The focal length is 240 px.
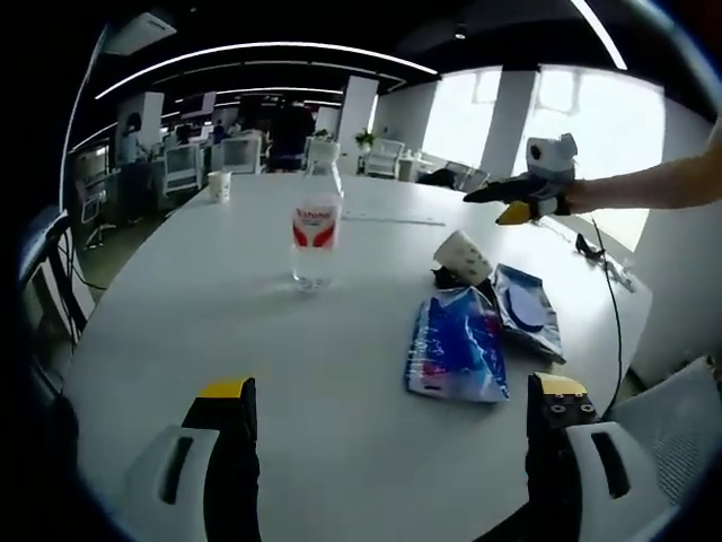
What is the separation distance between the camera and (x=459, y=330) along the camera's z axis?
0.23m

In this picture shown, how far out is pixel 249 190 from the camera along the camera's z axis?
648 mm

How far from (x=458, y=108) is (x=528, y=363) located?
422.1 cm

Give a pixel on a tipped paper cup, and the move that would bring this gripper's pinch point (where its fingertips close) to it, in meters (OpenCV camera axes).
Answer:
[463, 256], offset (0.119, -0.082, 0.210)

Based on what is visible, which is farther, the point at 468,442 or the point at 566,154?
the point at 566,154

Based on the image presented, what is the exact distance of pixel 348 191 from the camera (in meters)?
0.77

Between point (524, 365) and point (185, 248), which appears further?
point (185, 248)

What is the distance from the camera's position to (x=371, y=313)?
27.7 cm

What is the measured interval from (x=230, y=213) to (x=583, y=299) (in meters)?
0.87

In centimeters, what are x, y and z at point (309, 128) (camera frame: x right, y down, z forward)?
(-79.4, -162.1, 212.8)

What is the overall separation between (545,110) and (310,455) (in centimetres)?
331.2

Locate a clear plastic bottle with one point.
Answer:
(315, 229)

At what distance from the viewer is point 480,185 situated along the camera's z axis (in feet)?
6.25

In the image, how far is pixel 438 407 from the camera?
18.5 cm

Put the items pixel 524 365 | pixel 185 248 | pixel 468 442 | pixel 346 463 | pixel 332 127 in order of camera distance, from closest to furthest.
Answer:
pixel 346 463, pixel 468 442, pixel 524 365, pixel 185 248, pixel 332 127

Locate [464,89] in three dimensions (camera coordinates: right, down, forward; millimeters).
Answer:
(1353, -3144, 2897)

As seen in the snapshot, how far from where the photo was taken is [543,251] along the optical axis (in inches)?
26.24

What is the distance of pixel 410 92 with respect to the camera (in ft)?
13.49

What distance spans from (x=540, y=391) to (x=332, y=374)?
0.552 feet
